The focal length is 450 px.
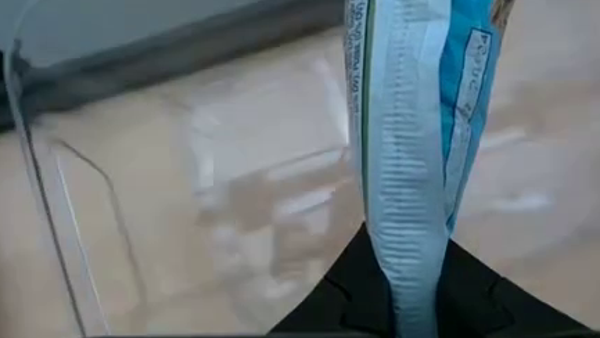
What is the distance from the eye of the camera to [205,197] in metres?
0.253

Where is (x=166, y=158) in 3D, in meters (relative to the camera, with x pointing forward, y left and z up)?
(0.258, 0.073, 0.006)

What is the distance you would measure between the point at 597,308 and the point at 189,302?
21.8 centimetres

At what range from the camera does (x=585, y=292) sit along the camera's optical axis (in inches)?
8.75

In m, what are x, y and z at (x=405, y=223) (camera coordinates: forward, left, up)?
(0.074, -0.018, -0.009)

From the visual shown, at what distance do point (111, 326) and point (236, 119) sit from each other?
130 mm

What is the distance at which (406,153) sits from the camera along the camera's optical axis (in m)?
0.073

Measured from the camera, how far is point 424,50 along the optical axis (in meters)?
0.071

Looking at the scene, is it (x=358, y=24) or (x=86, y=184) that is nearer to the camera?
(x=358, y=24)

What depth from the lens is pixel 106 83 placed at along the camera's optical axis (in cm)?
25.4

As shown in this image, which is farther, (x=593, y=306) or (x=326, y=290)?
(x=593, y=306)

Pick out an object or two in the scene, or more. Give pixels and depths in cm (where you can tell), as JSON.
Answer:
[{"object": "clear tub", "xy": [223, 180]}, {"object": "bright blue granola bar", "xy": [423, 68], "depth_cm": 7.1}]

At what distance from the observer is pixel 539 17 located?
0.771ft

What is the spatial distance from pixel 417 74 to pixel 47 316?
26.2 cm

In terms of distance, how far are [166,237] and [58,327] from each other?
76 mm

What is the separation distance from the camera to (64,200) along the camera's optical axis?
0.264m

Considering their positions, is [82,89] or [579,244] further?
[82,89]

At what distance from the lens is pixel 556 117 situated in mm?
230
